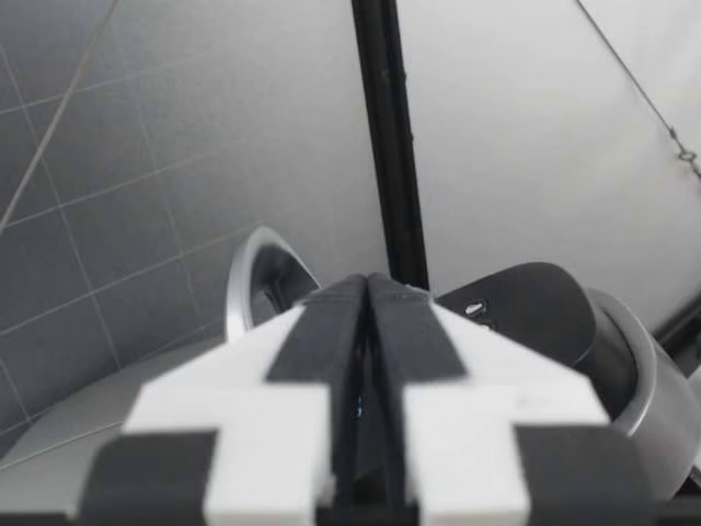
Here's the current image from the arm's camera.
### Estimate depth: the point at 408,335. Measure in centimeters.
It's roughly 8.4 centimeters from the lens.

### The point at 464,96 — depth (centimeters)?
47.6 centimeters from the camera.

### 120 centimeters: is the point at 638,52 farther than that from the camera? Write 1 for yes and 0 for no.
0

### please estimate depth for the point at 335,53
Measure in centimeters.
Around 40.3 centimeters.

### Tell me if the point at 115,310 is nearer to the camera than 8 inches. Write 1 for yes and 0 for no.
0

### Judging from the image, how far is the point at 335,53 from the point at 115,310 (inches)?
approx 7.4 inches

